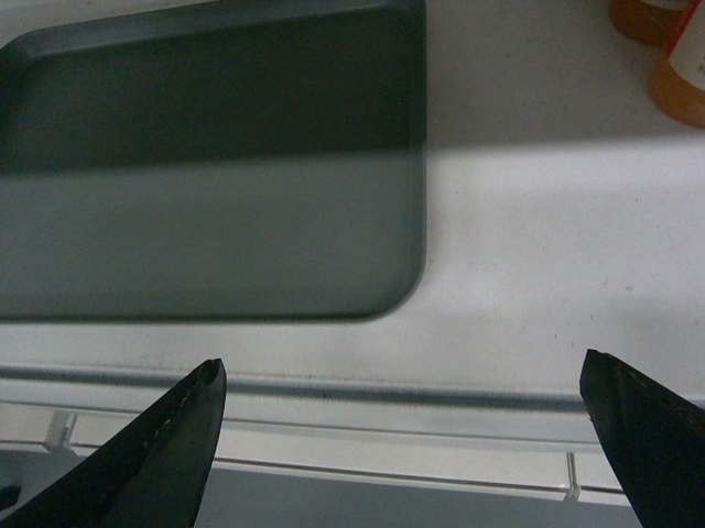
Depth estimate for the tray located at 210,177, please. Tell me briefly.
Its depth is about 26.9 centimetres.

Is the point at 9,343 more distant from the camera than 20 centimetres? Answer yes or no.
Yes.

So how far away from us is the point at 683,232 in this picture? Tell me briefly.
The camera is 19.8 centimetres from the point at 683,232.

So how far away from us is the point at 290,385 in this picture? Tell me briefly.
20.5 centimetres or so.

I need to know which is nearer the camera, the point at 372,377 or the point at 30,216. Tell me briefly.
It looks like the point at 372,377 is nearer.

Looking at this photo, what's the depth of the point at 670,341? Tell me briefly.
I'd say 17.9 centimetres.

